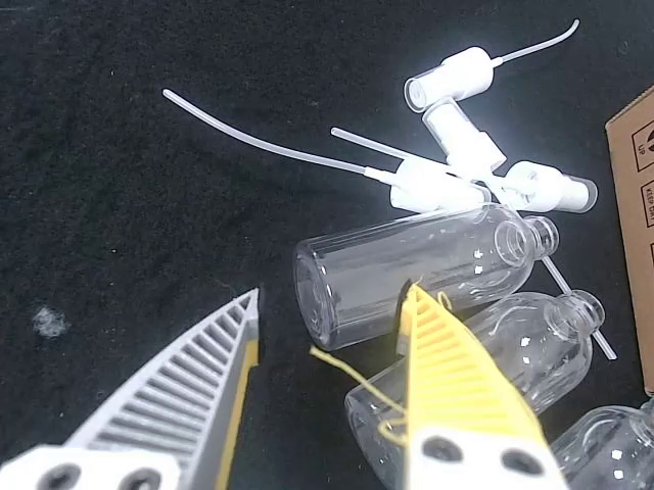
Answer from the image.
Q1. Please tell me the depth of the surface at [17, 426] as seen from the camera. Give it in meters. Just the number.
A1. 0.160

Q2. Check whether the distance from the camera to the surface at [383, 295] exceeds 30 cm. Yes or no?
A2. no

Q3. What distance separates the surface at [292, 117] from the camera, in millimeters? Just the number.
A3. 228

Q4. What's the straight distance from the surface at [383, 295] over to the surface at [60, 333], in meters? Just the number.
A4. 0.120

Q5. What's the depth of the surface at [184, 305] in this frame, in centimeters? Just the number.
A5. 18.5

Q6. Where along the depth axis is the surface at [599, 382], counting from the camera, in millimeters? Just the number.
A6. 210

